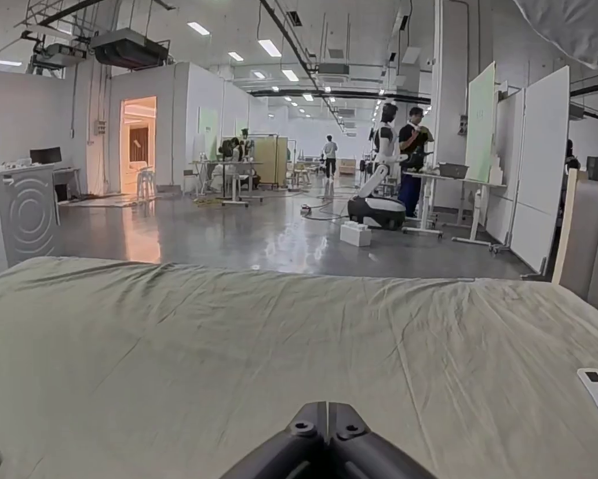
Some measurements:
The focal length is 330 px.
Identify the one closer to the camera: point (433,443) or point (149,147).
point (433,443)
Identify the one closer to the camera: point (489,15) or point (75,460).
point (75,460)
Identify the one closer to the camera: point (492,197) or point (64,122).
point (492,197)
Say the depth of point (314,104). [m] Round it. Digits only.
6.9
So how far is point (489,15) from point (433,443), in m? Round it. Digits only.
7.1
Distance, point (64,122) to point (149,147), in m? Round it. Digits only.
2.2
